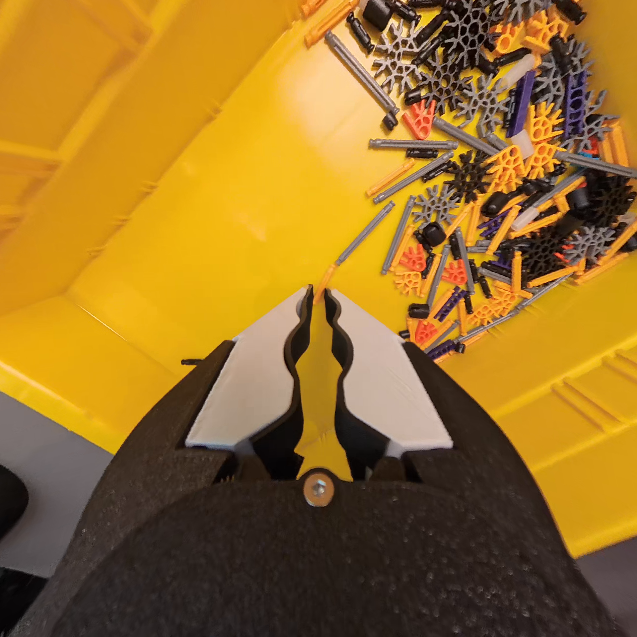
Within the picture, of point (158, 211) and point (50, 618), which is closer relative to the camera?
point (50, 618)

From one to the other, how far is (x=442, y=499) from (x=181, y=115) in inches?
5.85

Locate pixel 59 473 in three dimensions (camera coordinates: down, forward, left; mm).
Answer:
(125, 215, 208)

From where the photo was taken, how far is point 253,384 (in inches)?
3.12

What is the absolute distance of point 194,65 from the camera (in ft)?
0.297

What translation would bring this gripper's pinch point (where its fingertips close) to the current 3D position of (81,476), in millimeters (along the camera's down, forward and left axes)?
(143, 65, 193)

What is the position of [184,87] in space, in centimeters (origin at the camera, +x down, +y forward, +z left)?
(-8.2, 9.5, 4.8)

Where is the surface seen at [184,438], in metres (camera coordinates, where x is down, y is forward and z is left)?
(0.029, 0.065, 0.032)

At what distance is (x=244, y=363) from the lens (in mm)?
87

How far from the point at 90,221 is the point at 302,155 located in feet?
0.326

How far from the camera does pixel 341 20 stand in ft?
0.352

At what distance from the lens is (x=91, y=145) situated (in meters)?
0.087

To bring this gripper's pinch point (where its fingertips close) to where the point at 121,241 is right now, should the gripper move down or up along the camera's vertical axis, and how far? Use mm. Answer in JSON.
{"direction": "up", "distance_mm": 26}

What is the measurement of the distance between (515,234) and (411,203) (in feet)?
0.188

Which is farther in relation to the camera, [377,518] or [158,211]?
[158,211]

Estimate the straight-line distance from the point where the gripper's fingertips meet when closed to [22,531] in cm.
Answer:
35.1

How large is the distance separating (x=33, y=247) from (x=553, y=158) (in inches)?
8.87

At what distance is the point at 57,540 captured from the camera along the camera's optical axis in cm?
25.1

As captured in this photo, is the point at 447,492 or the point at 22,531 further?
the point at 22,531

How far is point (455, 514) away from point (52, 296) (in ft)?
0.650

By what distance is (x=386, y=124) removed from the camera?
118 mm

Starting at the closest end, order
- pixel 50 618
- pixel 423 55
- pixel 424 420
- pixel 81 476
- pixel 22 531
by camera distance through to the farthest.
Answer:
pixel 50 618
pixel 424 420
pixel 423 55
pixel 81 476
pixel 22 531

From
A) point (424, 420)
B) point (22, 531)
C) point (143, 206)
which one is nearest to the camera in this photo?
point (424, 420)

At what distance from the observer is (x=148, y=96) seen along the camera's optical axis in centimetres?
8.7

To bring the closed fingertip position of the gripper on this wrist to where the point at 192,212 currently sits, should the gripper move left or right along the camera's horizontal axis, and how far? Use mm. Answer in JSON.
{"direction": "left", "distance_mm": 64}

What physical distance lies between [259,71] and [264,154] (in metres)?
0.030

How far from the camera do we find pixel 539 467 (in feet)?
0.365
